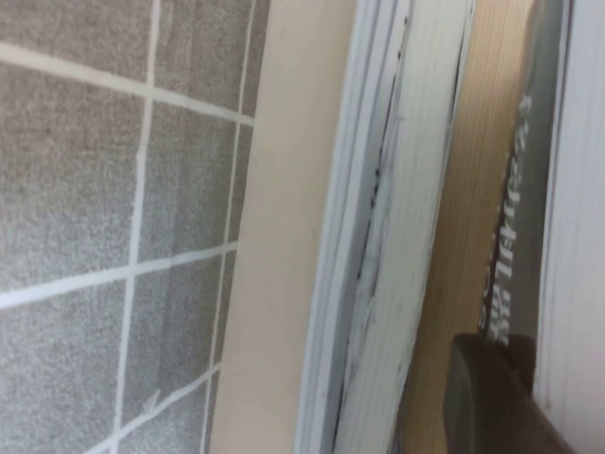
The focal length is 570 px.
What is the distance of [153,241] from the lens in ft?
0.444

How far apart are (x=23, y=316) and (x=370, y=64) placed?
102mm

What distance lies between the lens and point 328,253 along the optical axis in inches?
6.00

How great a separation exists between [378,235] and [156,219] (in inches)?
2.35

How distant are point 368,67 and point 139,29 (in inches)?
2.38

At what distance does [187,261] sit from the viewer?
0.153 metres

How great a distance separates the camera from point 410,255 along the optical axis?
0.155 meters

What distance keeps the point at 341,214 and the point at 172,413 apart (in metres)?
0.072

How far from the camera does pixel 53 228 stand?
10.4 centimetres

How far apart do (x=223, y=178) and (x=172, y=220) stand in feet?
0.092

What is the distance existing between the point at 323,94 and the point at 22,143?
0.099m

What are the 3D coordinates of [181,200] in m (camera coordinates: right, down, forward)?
(-0.030, -0.008, 0.145)

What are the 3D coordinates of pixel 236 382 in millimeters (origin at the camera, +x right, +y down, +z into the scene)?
(-20, 47, 181)

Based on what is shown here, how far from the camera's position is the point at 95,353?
0.121 metres

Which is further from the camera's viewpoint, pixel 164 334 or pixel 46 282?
pixel 164 334

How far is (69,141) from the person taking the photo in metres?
0.105

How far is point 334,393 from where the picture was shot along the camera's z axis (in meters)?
0.152

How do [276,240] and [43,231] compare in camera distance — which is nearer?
[43,231]

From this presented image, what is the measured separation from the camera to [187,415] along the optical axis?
0.546 feet

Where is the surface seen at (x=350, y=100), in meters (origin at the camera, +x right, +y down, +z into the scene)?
(0.014, -0.035, 0.151)
